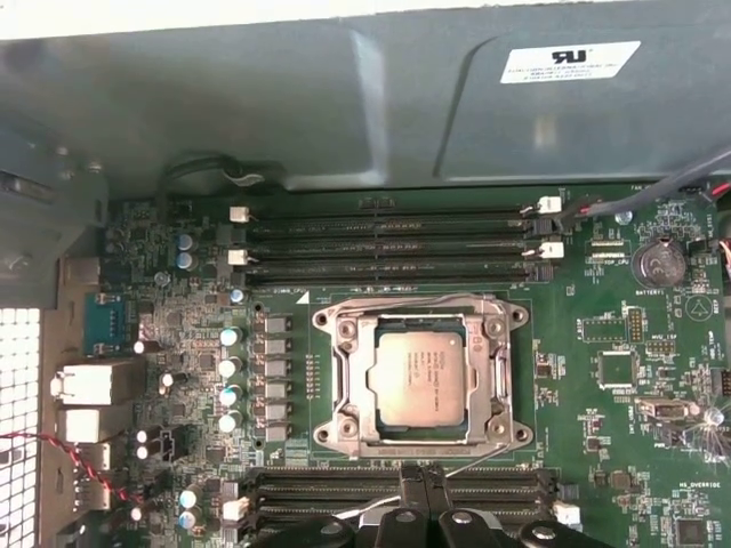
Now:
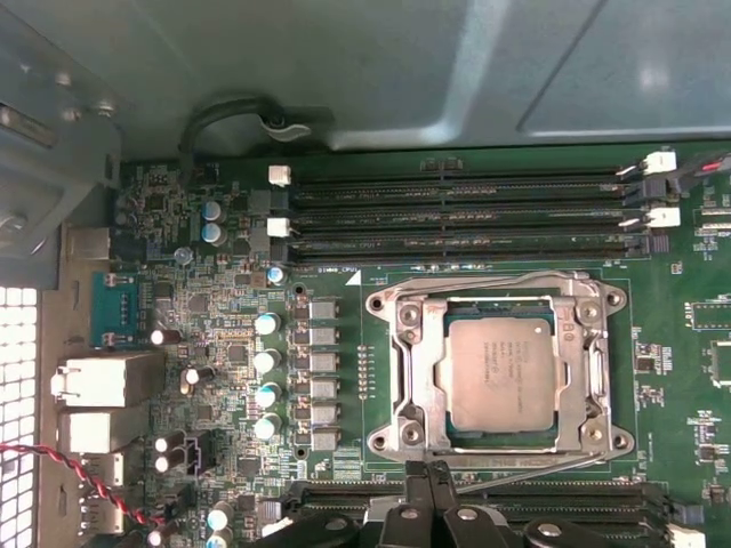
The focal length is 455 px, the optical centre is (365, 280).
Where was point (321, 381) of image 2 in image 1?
[275, 384]
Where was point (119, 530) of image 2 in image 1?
[106, 507]
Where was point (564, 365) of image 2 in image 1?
[474, 372]
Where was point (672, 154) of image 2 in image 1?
[558, 199]
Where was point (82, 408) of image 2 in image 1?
[76, 405]
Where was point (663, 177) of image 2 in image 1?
[550, 217]
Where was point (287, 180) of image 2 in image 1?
[245, 219]
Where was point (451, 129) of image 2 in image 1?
[381, 175]
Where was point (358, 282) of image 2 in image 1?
[306, 301]
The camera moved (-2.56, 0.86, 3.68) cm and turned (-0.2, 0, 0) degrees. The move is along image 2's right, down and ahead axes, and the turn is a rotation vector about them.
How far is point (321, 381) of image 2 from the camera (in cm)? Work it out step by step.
Same point in image 1: (275, 384)
Lens distortion: small
With the camera's turn undone = (275, 384) rotated by (0.2, 0, 0) degrees = (275, 382)
Shift in x = 275 - 321 = -46 px
Pixels from centre = 275 - 365 = -90 px
Depth = (focal length × move right - pixels from centre × move ahead) / shift = (455 × (-2.56) - (-90) × 3.68) / (-46) = (-1164.8 - (-331.2)) / (-46) = -833.6 / (-46) = 18.1 cm
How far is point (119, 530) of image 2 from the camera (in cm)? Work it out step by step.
Same point in image 1: (106, 507)
Lens distortion: small
With the camera's turn undone = (106, 507) rotated by (0.2, 0, 0) degrees = (106, 505)
Shift in y = 505 - 530 = -25 px
Pixels from centre = 505 - 280 = 225 px
Depth = (focal length × move down - pixels from centre × move ahead) / shift = (455 × 0.86 - 225 × 3.68) / (-25) = (391.3 - 828) / (-25) = -436.7 / (-25) = 17.5 cm
